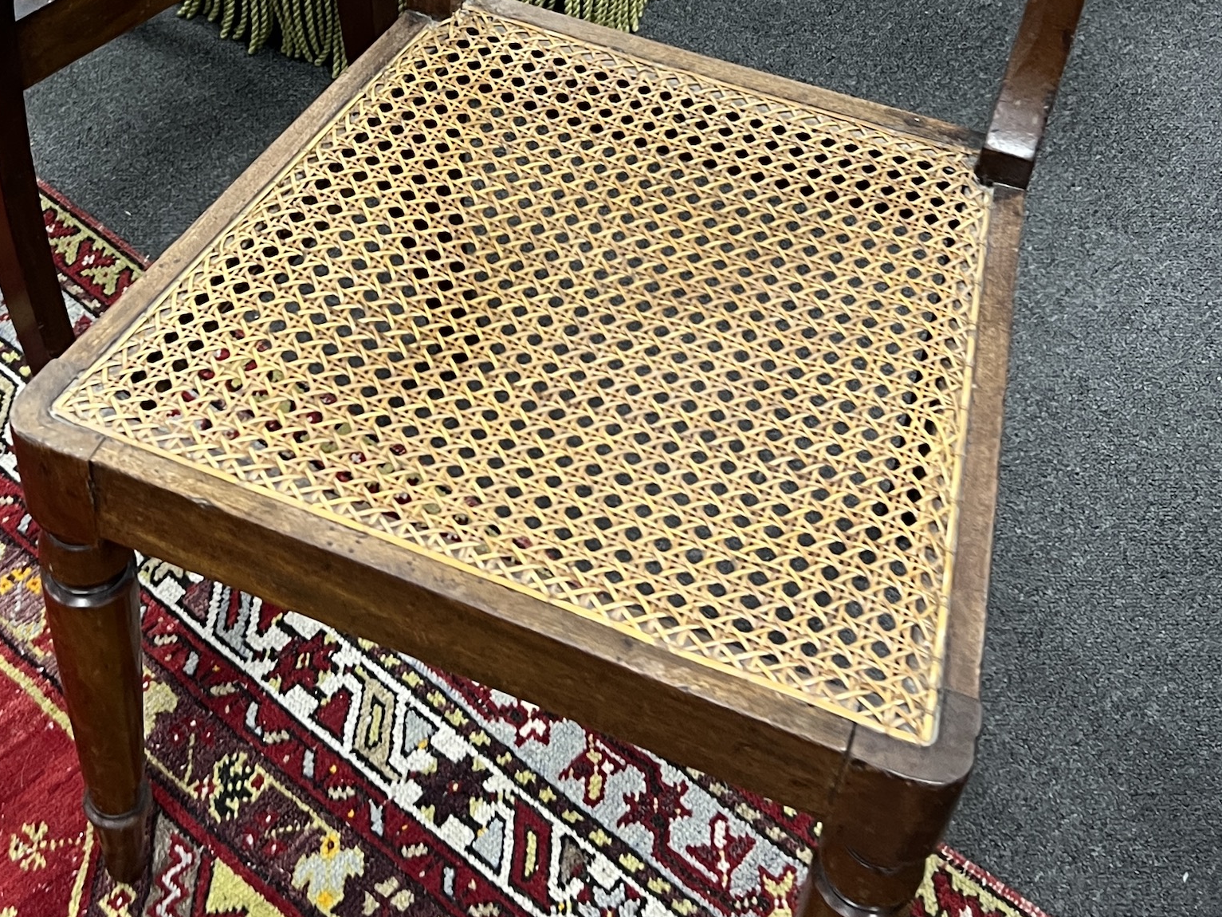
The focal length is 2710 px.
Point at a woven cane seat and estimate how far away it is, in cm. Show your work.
Location: (598, 350)
Edge pixels: (189, 263), (959, 444)
Size in the image = sqrt((959 - 189)**2 + (444 - 263)**2) = 791 px
Physical size ~ 39.9 cm
Distance from the camera = focal length * physical size / size in the image = 2710 * 39.9 / 791 = 136.7 cm
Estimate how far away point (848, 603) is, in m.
1.271
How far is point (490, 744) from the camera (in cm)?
159.7
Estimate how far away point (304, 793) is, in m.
1.573
